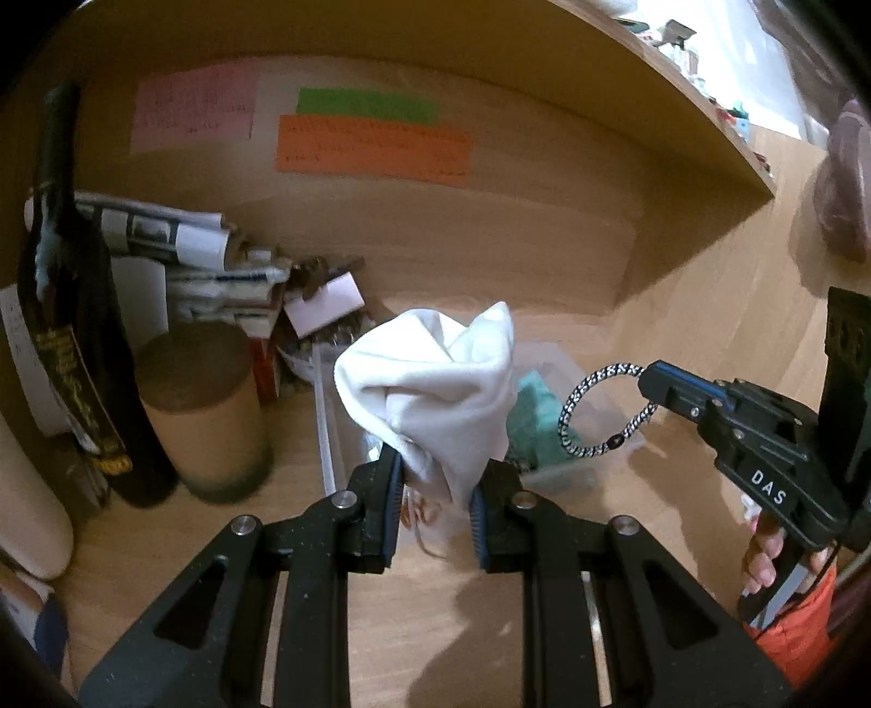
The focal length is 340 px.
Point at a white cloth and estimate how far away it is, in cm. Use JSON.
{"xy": [430, 392], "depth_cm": 8.5}
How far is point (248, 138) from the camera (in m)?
0.241
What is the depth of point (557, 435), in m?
0.239
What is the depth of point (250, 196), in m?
0.276
